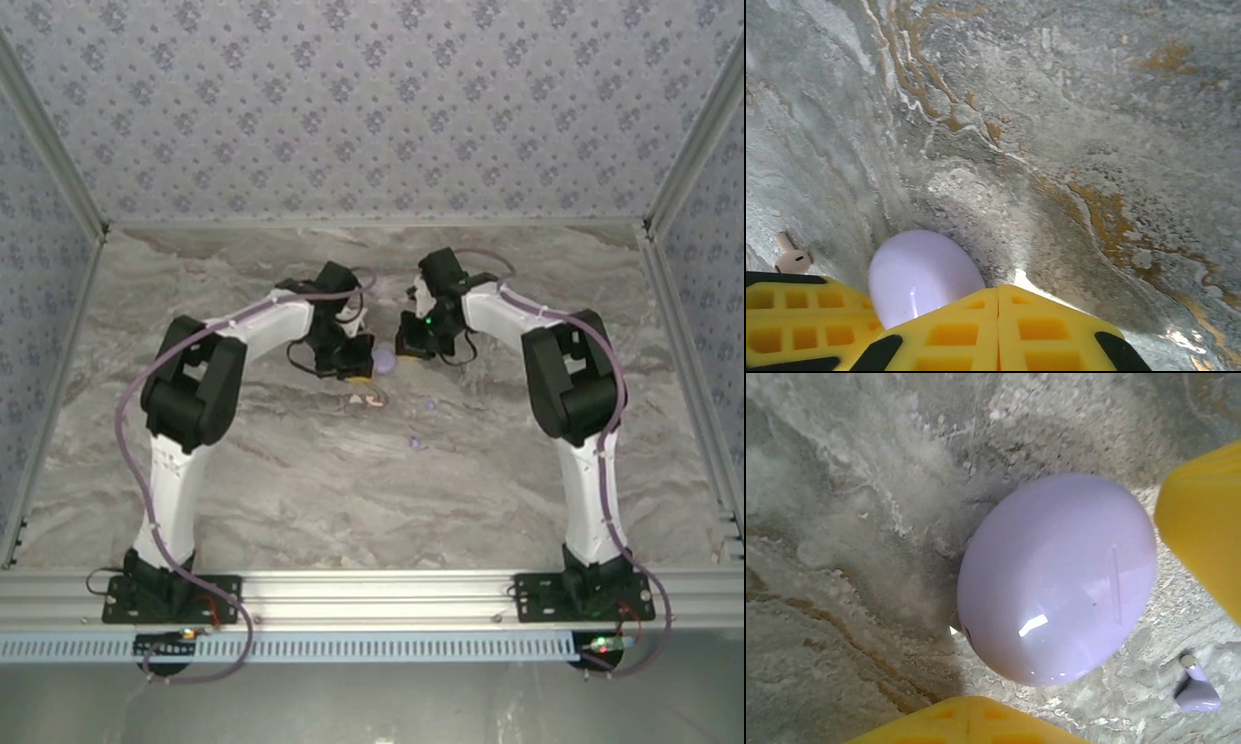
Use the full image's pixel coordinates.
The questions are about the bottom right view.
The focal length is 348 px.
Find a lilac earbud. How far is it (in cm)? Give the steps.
Pixel: (1196, 692)
Edge pixels: (1173, 696), (1206, 675)
Size in the image = sqrt((1206 - 1173)^2 + (696 - 675)^2) = 39 px
Physical size: about 1.7 cm
Distance = focal length * physical size / size in the image = 348 * 1.7 / 39 = 15.2 cm
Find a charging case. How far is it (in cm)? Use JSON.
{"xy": [1057, 579], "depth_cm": 6.6}
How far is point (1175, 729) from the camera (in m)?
0.172
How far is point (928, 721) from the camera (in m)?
0.074
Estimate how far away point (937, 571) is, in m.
0.077
